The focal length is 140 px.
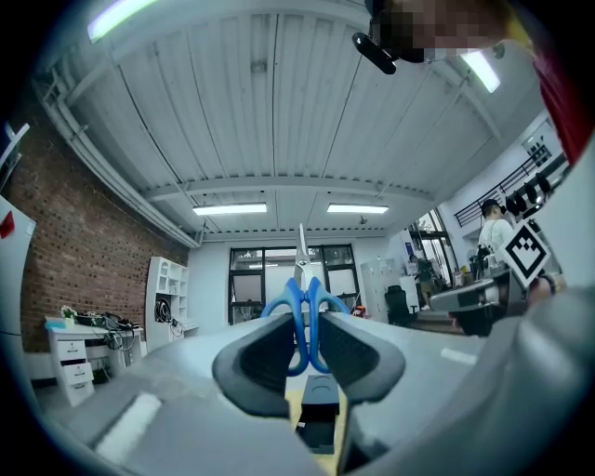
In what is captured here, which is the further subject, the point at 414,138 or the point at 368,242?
the point at 368,242

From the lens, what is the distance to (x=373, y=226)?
12.388ft

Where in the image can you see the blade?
(302, 246)

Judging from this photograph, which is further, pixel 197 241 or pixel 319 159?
pixel 197 241

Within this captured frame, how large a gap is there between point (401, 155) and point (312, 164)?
1312 millimetres

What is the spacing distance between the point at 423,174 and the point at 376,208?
44.66 inches

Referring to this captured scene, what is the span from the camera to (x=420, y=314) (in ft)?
8.370

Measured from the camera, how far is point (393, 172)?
1.913 m

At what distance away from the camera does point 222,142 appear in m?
1.306

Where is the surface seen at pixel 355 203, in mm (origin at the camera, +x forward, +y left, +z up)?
(2690, -1091, 791)

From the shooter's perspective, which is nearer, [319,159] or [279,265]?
[319,159]

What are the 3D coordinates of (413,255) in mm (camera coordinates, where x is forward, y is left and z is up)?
(3774, -3544, -420)

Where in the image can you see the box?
[321,414]

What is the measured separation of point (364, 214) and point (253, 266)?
3086 millimetres

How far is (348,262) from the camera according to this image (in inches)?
152.55

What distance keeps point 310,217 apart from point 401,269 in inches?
126.24

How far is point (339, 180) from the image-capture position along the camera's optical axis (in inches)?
79.88

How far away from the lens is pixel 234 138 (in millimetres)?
1297

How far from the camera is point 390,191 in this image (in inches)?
83.80
